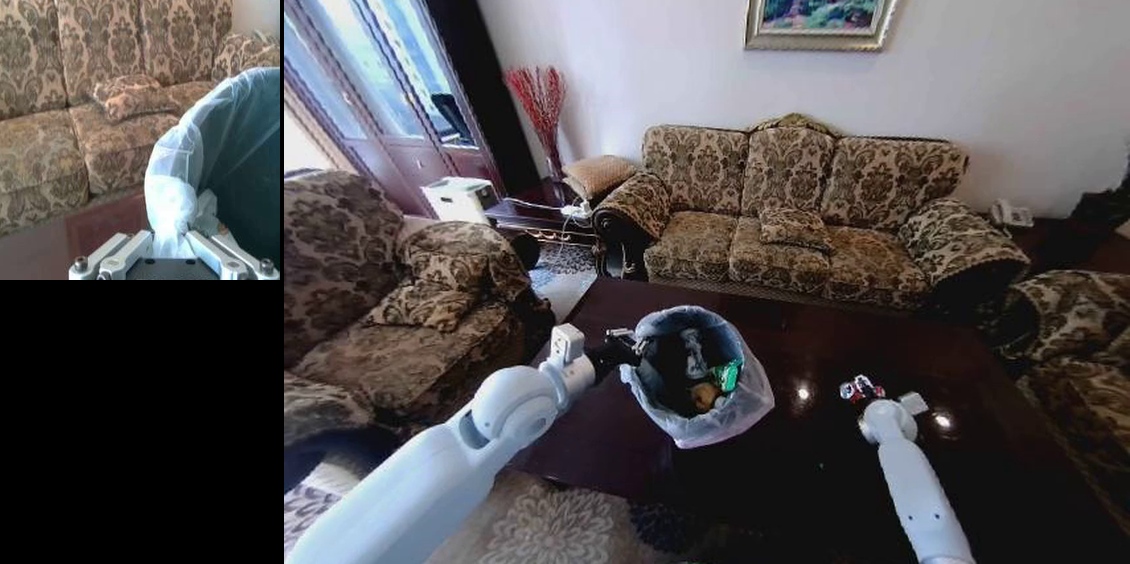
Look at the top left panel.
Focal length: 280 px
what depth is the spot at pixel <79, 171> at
4.2 feet, roughly.
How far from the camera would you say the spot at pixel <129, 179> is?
It's roughly 4.5 feet from the lens.
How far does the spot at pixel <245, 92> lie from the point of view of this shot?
About 0.8 feet.
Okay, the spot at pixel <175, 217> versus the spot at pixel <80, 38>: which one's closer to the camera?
Pretty sure it's the spot at pixel <175, 217>.
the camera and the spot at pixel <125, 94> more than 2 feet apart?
Yes.
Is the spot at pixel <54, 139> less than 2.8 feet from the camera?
No.
